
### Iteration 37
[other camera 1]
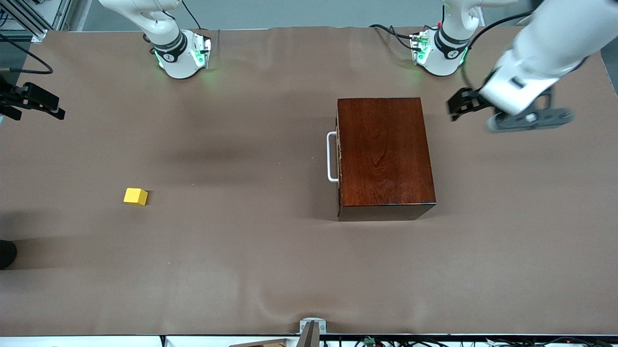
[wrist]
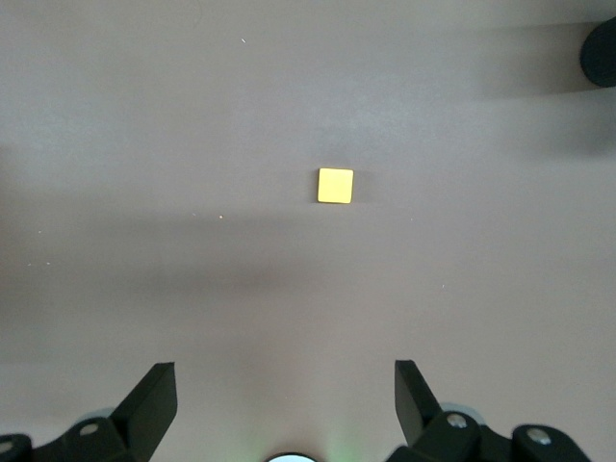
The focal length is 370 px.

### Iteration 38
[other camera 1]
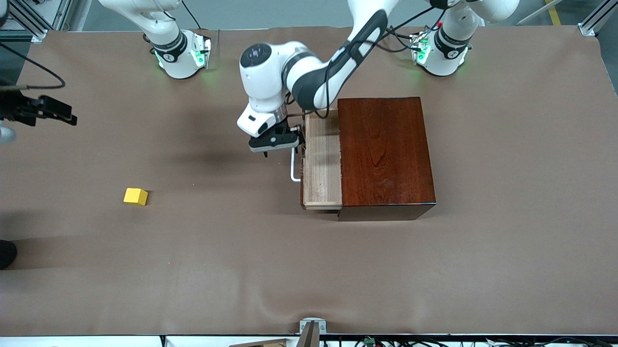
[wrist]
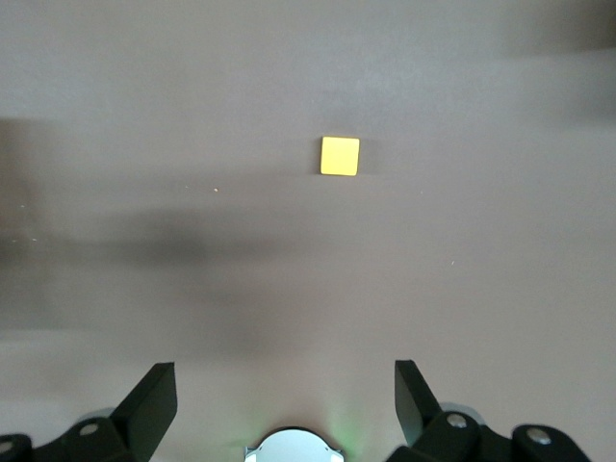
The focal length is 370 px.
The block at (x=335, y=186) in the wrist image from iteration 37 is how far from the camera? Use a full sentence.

The camera depth at the block at (x=335, y=186) in the wrist image from iteration 37 is 55.9 cm.

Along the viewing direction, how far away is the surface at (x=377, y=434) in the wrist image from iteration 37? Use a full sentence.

The surface at (x=377, y=434) in the wrist image from iteration 37 sits 68.8 cm from the camera.

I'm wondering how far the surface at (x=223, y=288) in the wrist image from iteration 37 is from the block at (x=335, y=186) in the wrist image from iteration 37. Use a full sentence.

The distance of the block at (x=335, y=186) in the wrist image from iteration 37 from the surface at (x=223, y=288) in the wrist image from iteration 37 is about 26.1 cm.

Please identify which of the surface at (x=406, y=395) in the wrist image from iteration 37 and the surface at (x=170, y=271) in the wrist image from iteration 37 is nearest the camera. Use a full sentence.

Of the surface at (x=406, y=395) in the wrist image from iteration 37 and the surface at (x=170, y=271) in the wrist image from iteration 37, the camera is closer to the surface at (x=406, y=395) in the wrist image from iteration 37.

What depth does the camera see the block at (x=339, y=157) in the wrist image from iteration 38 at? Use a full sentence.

The block at (x=339, y=157) in the wrist image from iteration 38 lies at roughly 50.8 cm from the camera.

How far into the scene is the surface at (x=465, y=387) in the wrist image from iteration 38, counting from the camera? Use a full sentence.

The range from the camera to the surface at (x=465, y=387) in the wrist image from iteration 38 is 66.2 cm.

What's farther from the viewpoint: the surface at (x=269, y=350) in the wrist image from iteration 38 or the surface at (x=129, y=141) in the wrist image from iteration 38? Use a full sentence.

Between the surface at (x=129, y=141) in the wrist image from iteration 38 and the surface at (x=269, y=350) in the wrist image from iteration 38, the one that lies farther from the camera is the surface at (x=269, y=350) in the wrist image from iteration 38.

